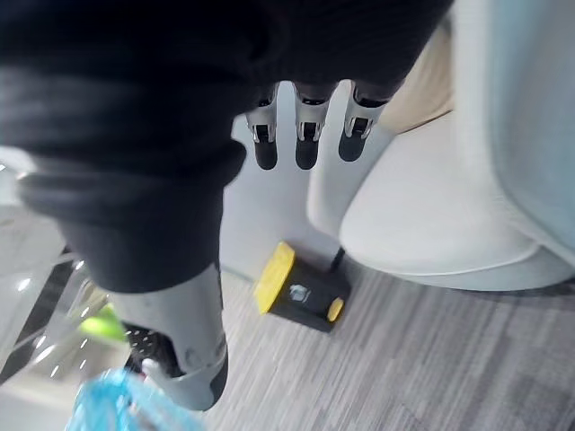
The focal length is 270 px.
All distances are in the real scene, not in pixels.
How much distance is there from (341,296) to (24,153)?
1.455 metres

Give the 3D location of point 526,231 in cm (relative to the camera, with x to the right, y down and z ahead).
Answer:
(32.5, 0.9, 35.6)

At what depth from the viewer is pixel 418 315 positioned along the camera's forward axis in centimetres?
101.4

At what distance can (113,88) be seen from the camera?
0.148 feet

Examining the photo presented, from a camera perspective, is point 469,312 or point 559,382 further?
point 469,312

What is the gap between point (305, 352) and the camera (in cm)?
163.3

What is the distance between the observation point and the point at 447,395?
77.5 centimetres

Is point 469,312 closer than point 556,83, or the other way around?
point 556,83

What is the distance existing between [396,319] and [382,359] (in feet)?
0.550

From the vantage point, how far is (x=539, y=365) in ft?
2.008

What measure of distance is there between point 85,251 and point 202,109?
46 millimetres

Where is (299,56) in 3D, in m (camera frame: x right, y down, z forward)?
(0.004, -0.038, 0.061)

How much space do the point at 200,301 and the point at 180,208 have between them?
3.7 cm

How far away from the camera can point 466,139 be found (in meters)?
0.374

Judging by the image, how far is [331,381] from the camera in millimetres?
1284

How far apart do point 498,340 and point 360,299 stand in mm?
685

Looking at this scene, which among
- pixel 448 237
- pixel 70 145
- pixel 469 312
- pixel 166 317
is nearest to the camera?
pixel 70 145

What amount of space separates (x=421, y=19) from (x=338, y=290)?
4.676 feet

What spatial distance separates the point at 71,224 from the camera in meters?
0.061

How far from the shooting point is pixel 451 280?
530 mm

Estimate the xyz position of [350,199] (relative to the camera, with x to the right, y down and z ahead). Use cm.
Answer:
(26.5, -9.4, 101.3)

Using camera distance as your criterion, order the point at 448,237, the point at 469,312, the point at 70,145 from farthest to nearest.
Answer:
1. the point at 469,312
2. the point at 448,237
3. the point at 70,145

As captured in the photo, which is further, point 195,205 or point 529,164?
point 529,164
